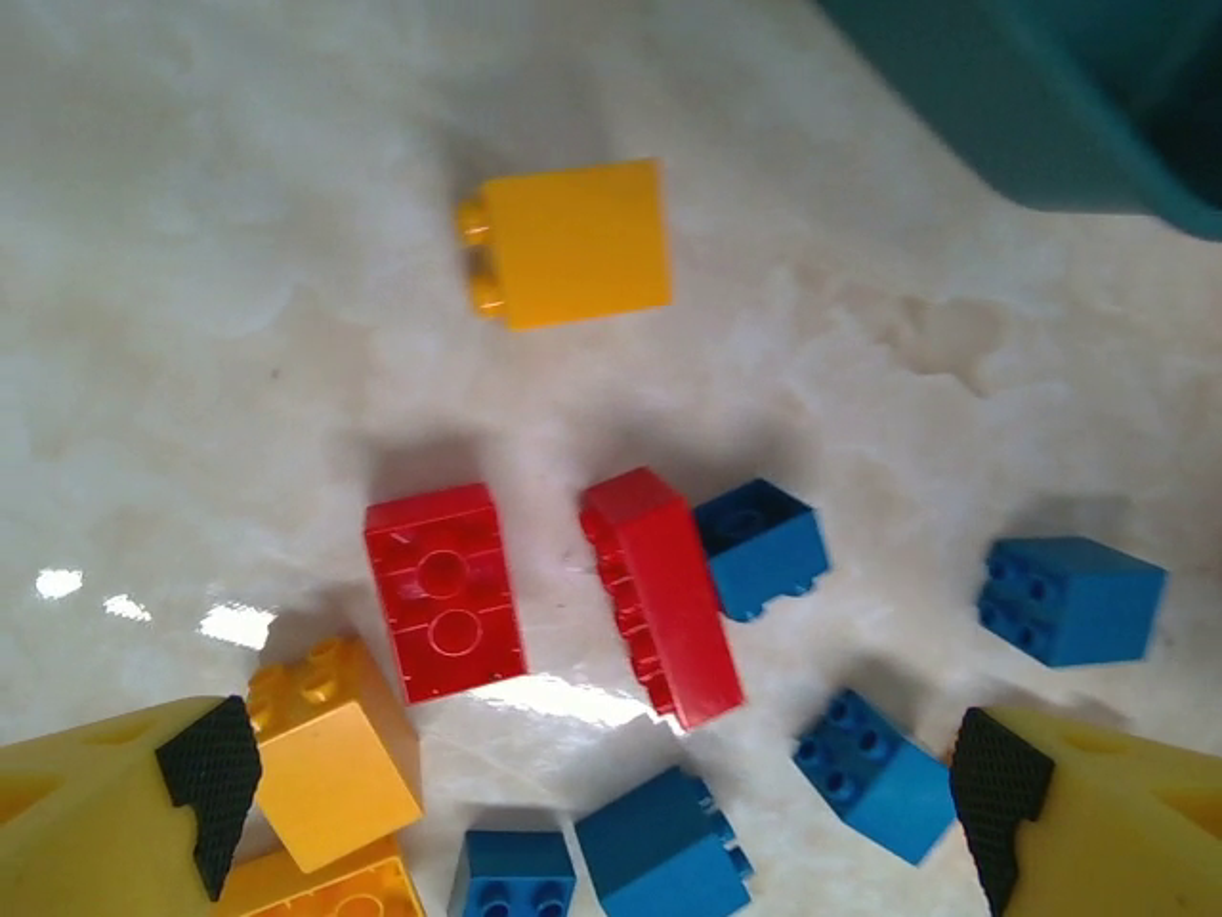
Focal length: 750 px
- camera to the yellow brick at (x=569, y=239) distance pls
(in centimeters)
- 16.0 centimeters.
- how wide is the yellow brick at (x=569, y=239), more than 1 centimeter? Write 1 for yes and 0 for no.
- 1
